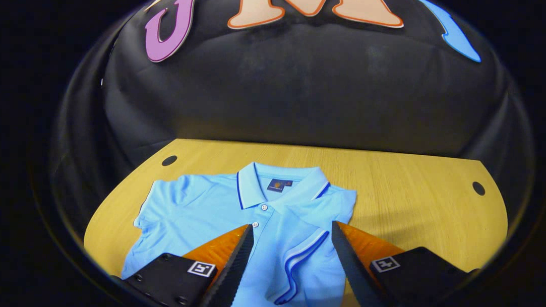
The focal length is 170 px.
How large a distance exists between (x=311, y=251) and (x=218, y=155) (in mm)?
343

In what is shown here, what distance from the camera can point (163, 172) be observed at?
376 mm

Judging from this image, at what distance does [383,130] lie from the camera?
29.3cm

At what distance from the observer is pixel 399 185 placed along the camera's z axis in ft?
0.732

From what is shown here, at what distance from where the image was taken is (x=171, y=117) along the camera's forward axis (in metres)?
0.448

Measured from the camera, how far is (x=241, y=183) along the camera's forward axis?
303 mm

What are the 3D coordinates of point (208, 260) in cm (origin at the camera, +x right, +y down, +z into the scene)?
(-4.5, 7.7, 7.6)

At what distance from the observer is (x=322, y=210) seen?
0.217 m

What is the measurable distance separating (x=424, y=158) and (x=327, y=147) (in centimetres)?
25.7

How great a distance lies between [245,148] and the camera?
0.423 m

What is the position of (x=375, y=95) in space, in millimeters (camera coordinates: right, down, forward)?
(200, -136, 254)

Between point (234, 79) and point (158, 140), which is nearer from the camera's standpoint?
point (234, 79)

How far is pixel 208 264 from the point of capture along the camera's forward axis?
0.067m

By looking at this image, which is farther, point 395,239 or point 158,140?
point 158,140

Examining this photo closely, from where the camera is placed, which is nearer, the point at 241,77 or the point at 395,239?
the point at 395,239

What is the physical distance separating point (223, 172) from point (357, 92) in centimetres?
34.5

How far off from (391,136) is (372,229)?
0.808 feet

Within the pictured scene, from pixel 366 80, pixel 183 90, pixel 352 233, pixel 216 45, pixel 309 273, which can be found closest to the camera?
pixel 352 233

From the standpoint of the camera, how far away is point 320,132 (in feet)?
1.159

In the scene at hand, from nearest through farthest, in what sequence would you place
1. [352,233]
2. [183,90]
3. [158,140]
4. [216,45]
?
1. [352,233]
2. [216,45]
3. [183,90]
4. [158,140]

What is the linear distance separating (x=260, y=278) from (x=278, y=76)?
0.385 meters

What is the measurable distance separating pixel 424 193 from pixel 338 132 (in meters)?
0.240

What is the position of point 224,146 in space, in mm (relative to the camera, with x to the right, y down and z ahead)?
(-141, -23, 451)
